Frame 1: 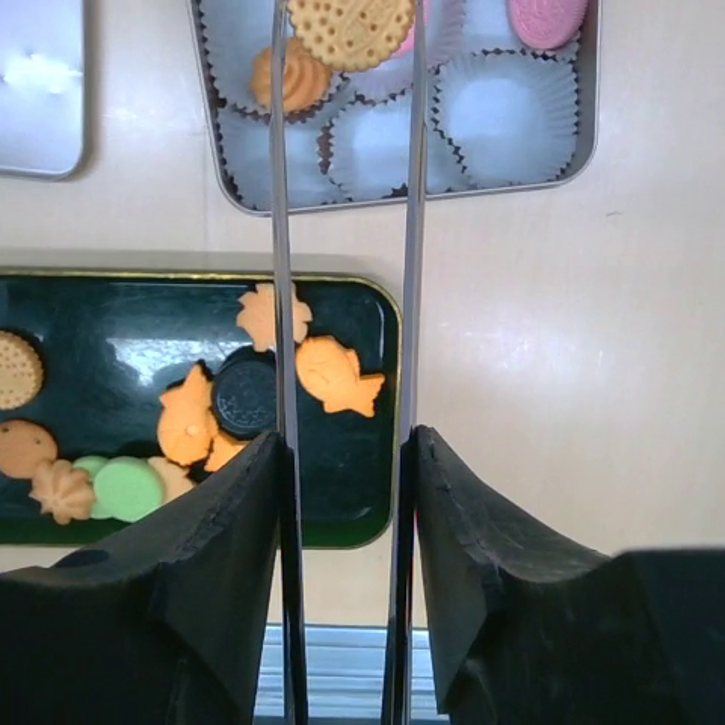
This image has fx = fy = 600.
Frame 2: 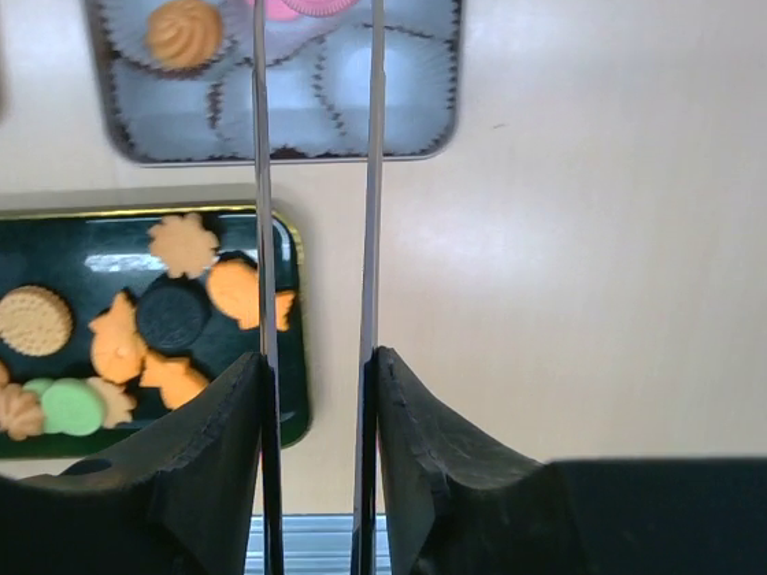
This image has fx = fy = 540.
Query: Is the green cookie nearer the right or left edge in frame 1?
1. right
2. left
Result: 2
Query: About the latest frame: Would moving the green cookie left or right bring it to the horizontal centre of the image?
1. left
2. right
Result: 2
